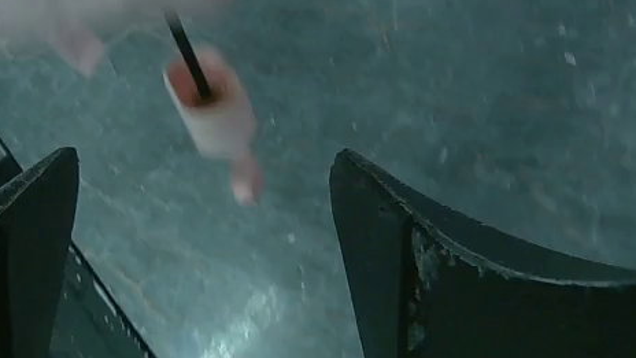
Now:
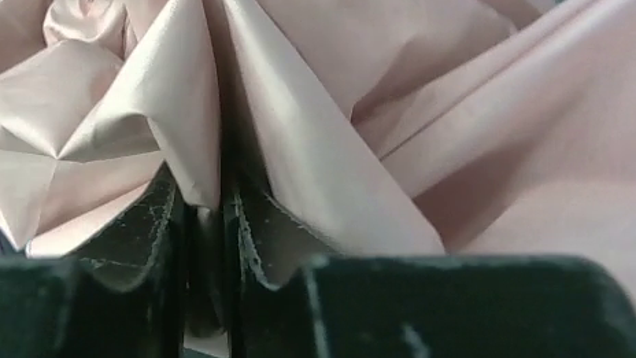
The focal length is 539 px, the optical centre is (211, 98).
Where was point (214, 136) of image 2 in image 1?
moved
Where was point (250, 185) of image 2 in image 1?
on the gripper
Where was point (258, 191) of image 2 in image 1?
on the gripper
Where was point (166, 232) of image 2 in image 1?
on the gripper
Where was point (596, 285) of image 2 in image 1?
on the gripper
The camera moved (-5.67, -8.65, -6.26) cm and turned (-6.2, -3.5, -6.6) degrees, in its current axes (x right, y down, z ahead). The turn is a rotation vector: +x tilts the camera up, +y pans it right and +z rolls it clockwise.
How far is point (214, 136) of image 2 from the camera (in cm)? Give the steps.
Same point in image 1: it moved, so can't triangulate
Estimated depth ≈ 11.4 cm
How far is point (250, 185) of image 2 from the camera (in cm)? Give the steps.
Same point in image 1: it moves with the camera, so can't triangulate
Estimated depth ≈ 11.4 cm
